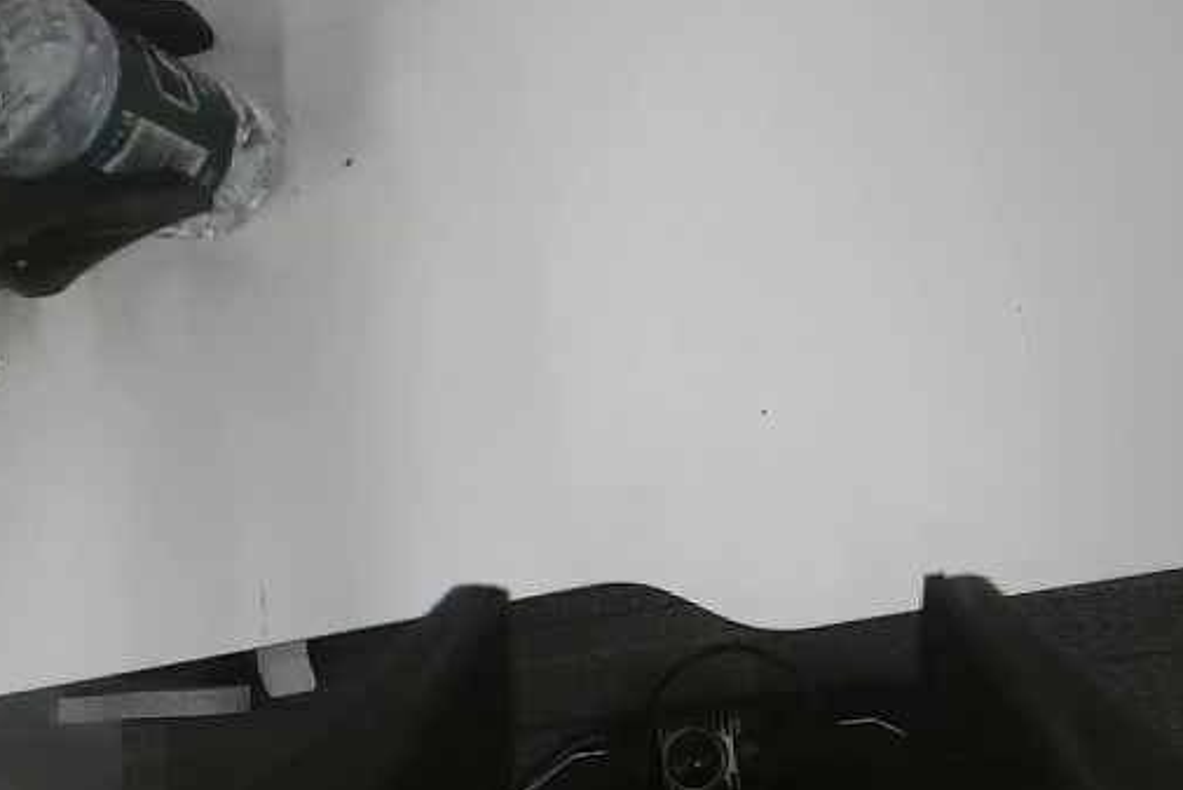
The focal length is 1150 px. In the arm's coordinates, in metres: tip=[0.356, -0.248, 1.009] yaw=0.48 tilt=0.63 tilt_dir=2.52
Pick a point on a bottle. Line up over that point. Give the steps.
Bottle: at (73, 97)
Going straight down, the gripper lands at: (942, 599)
Gap right in the image ≈ -0.218 m
Gap up in the image ≈ 0.138 m
Image right, in the arm's axes = (cos(yaw), sin(yaw)) = (cos(0.48), sin(0.48)) = (0.887, 0.462)
Image up, in the arm's axes = (-sin(yaw), cos(yaw)) = (-0.462, 0.887)
Move = gap right × image right + gap up × image up = -0.218 × (0.887, 0.462) + 0.138 × (-0.462, 0.887) = (-0.257, 0.022) m
Goal = tip + move = (0.356, -0.248) + (-0.257, 0.022) = (0.099, -0.226) m
Length of the move = √((-0.257)² + 0.022²) = 0.258 m
Lined up before moving (within 0.02 m)? 0.258 ≥ 0.02, so no
